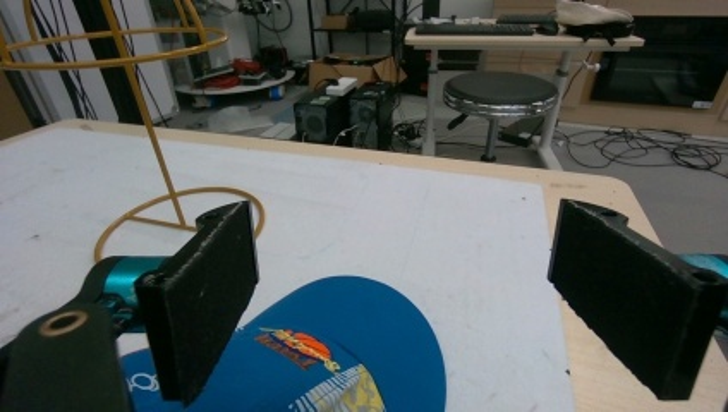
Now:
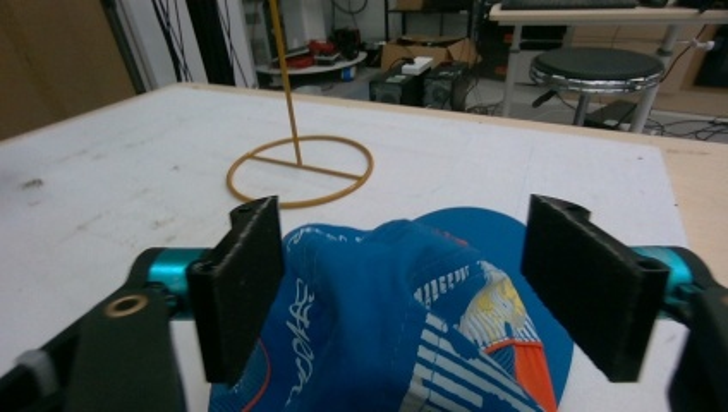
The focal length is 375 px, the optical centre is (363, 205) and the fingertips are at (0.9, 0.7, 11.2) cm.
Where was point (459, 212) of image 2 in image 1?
[336, 283]
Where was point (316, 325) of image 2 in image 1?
out of view
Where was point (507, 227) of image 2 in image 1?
[382, 299]
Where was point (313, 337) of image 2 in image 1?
out of view
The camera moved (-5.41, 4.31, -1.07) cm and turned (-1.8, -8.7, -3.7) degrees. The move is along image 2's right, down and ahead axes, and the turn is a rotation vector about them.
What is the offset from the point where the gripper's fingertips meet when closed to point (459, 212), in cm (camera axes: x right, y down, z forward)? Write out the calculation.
Match in image 1: (336, 283)
Lens distortion: small
Corrected for the turn = (336, 283) rotated by (1.8, 8.7, 3.7) degrees = (388, 271)
Disparity in x = 388 − 459 = -71 px
Pixels from centre = 388 − 363 = 25 px
Depth = (focal length × move right − pixels from centre × move ahead) ÷ disparity = (375 × (-5.41) − 25 × (-1.07)) ÷ (-71) = (-2028.75 − (-26.75)) ÷ (-71) = -2002 ÷ (-71) = 28.2 cm
Right of the camera = (x − centre x) × depth ÷ focal length = (459 − 363) × 28.2 ÷ 375 = 7.2 cm
Down from the camera = (y − centre y) × depth ÷ focal length = (212 − 205) × 28.2 ÷ 375 = 0.5 cm
Offset = (right, down, depth) − fingertips = (7.2, 0.5, 28.2) − (0.9, 0.7, 11.2) = (6.3, -0.2, 17.0) cm
Between the fingers? no
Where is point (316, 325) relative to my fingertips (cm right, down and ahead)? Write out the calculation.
Match in image 1: out of view, so can't triangulate
Depth ≈ 13.1 cm
Right of the camera = (x − centre x) × depth ÷ focal length = (316 − 363) × 13.1 ÷ 375 = -1.6 cm
Down from the camera = (y − centre y) × depth ÷ focal length = (325 − 205) × 13.1 ÷ 375 = 4.2 cm
Offset = (right, down, depth) − fingertips = (-1.6, 4.2, 13.1) − (0.9, 0.7, 11.2) = (-2.5, 3.5, 1.9) cm
Between the fingers? no
